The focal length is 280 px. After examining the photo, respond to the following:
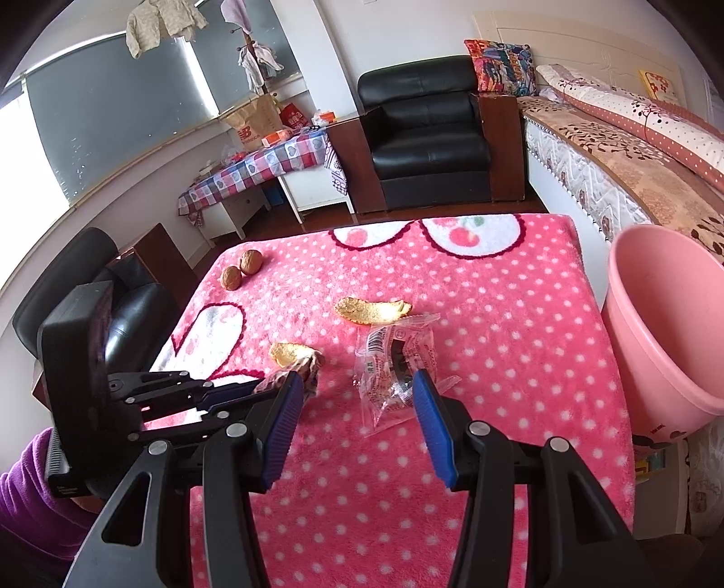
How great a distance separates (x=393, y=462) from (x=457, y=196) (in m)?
1.32

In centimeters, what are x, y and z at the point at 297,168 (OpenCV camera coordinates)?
(-34.1, -75.2, 135.8)

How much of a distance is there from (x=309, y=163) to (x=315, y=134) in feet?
0.56

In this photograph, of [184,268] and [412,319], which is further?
[184,268]

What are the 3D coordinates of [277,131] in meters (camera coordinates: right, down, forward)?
(-0.560, -1.189, 1.560)

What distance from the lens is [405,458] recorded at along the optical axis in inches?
6.27

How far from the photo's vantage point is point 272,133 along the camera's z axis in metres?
1.55

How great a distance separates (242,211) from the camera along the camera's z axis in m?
1.84

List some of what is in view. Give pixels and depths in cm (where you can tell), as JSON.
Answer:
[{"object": "wrapper", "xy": [312, 367], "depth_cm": 20.4}, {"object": "black armchair", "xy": [425, 131], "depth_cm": 122.5}, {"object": "pink bucket", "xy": [656, 326]}, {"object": "pink polka-dot blanket", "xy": [498, 316], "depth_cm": 21.2}]

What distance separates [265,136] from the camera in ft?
5.02

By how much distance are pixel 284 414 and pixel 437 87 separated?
1.78 metres

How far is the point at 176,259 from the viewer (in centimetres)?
102.1

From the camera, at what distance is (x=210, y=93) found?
1.64m

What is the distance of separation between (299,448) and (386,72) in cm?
191.0

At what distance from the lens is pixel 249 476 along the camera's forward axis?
2.41 inches

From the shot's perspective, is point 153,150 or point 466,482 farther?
point 153,150

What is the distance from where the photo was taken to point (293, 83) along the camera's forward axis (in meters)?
1.51

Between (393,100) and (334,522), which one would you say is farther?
(393,100)
